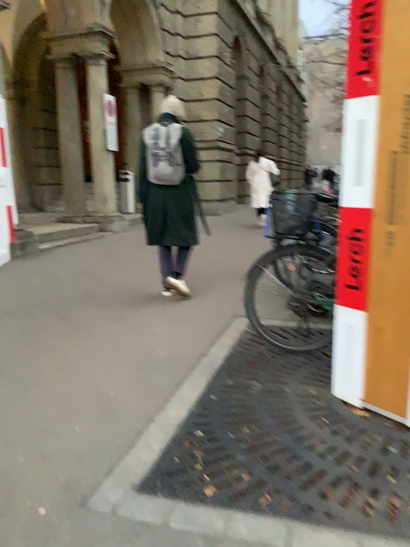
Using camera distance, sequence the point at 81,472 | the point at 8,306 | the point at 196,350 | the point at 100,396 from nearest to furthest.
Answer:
1. the point at 81,472
2. the point at 100,396
3. the point at 196,350
4. the point at 8,306

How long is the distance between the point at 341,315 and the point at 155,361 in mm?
1211

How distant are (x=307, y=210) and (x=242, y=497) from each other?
1810 millimetres

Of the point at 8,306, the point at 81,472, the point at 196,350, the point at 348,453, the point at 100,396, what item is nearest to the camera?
the point at 81,472

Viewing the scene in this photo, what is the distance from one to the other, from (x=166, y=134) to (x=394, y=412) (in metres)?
2.87

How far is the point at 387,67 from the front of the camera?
2117 millimetres

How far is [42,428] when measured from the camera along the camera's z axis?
2.27 metres

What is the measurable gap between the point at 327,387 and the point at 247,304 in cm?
76

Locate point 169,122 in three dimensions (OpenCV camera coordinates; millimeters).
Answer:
(-314, -1318, 4254)

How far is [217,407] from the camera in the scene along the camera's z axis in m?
2.48

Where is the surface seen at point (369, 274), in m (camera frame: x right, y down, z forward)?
(0.78, 0.00, 2.33)

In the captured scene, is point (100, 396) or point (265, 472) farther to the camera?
point (100, 396)

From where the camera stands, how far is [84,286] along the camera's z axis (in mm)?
4855

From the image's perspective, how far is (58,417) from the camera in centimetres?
237

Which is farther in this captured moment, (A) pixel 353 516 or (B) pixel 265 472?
(B) pixel 265 472

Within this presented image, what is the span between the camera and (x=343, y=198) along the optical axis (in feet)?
7.82

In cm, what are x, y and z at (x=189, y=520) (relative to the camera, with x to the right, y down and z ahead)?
(-5, 85, 168)

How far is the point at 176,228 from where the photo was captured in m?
4.34

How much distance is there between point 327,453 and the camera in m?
2.09

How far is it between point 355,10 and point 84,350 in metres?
2.49

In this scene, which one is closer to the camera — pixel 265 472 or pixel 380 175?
pixel 265 472

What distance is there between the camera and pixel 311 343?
133 inches

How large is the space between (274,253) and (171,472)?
165 centimetres
